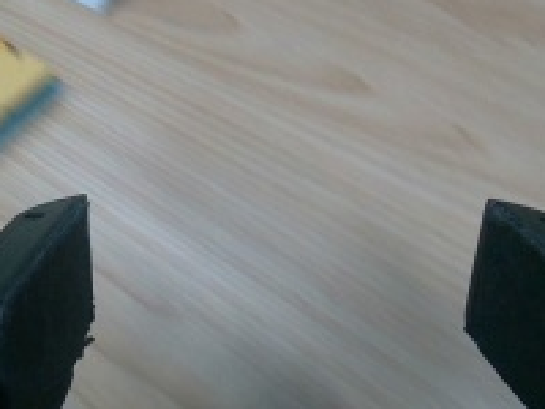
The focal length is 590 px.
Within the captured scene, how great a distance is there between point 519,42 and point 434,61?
0.03 metres

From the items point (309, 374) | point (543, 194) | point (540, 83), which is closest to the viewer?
point (309, 374)

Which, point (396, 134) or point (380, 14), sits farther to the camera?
point (380, 14)

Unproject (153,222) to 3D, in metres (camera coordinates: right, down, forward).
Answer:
(-0.032, 0.005, 0.156)

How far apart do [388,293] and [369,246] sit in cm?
1.4

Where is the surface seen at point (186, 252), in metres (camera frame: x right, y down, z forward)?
(-0.022, 0.012, 0.152)

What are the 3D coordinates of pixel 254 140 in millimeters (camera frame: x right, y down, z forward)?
(-6, -19, 174)

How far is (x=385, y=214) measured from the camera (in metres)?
0.16

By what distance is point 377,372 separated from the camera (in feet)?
0.46

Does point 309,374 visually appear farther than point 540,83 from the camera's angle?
No

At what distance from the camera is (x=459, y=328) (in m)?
0.15

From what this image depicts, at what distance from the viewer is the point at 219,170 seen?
0.550 ft

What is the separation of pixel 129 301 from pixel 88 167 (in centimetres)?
4.3

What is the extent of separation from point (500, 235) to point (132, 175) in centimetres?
10.3

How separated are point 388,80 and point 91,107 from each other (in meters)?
0.09

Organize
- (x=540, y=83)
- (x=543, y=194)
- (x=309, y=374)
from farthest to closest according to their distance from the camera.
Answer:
(x=540, y=83) > (x=543, y=194) > (x=309, y=374)

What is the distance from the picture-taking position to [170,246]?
15.3 centimetres

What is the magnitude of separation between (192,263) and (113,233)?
0.02 meters

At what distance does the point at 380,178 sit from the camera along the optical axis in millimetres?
170

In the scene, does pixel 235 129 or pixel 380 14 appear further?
pixel 380 14

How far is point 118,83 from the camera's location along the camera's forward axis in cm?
18.3

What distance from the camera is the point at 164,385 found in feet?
0.44

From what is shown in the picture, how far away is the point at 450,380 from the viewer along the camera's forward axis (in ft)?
0.46
